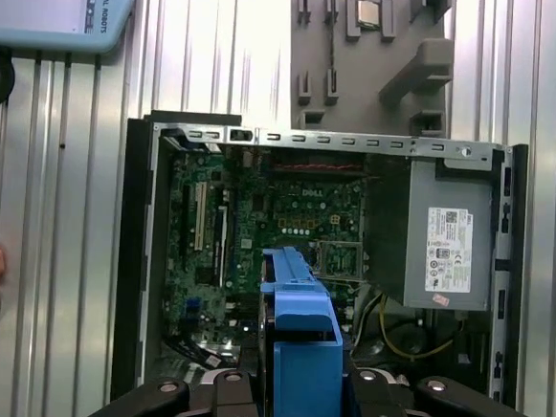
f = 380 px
[request] Estimate how far from the lens point (187, 378) is.
1) 24.2 cm
2) 42.6 cm
[reply] 2)
[request] Which has the lower depth value, the motherboard at pixel (280, 221) or the white sticker at pixel (448, 245)?
1) the motherboard
2) the white sticker
[reply] 2)
[request] Of point (244, 398) and point (16, 219), is the latter farther from the camera?
1) Yes
2) No
[reply] 1)
[request] Please report the distance between the lens and the disk at pixel (300, 316).
1) 11.9 cm
2) 26.6 cm
3) 17.8 cm
[reply] 1)
[request] Would you say point (495, 156) sits under 10 cm away from the camera?
1) Yes
2) No
[reply] 2)
[request] How far is the motherboard at pixel (280, 221) away from point (495, 156)?
1) 16.5 cm
2) 24.7 cm
3) 11.0 cm
[reply] 2)
